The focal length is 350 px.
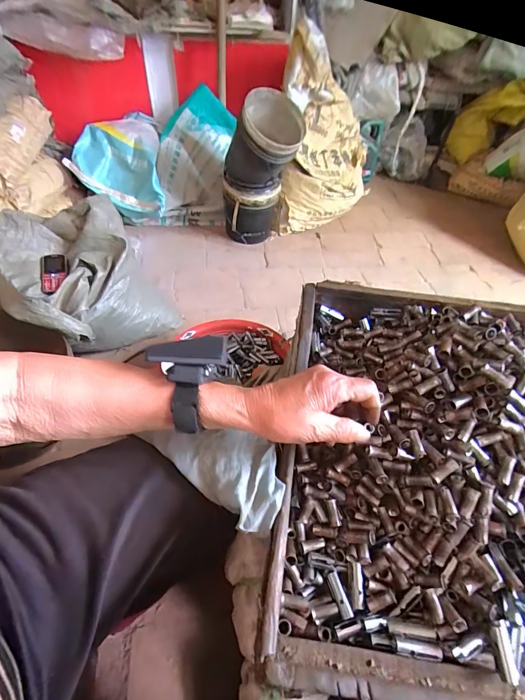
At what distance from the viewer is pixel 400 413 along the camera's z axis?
361 mm

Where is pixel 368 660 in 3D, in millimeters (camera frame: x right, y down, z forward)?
(85, 250, 282)

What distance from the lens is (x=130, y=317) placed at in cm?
93.6

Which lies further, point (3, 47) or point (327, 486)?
point (3, 47)

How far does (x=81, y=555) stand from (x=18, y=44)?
1421 mm

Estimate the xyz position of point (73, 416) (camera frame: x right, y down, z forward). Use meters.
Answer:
(-0.168, 0.060, 0.311)

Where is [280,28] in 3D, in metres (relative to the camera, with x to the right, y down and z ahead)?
(0.074, -1.311, 1.429)

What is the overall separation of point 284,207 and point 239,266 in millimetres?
383

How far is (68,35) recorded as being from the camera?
3.391ft

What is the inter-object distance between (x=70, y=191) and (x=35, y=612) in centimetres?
141.7

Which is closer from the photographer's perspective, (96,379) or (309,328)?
(96,379)

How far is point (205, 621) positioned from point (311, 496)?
479mm

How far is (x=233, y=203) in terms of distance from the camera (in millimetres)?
1319

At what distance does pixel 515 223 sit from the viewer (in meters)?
1.441

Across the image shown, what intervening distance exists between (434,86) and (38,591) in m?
2.304

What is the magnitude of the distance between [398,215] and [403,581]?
5.687 feet

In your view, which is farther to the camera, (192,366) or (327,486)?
(327,486)

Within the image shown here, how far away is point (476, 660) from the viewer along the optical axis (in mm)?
276

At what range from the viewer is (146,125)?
1354 millimetres

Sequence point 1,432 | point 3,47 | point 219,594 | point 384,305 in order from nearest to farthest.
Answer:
point 1,432, point 384,305, point 219,594, point 3,47

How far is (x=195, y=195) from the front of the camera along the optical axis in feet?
5.056

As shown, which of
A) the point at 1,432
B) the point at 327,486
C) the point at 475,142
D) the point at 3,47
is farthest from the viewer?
the point at 475,142

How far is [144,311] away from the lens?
97.8 cm
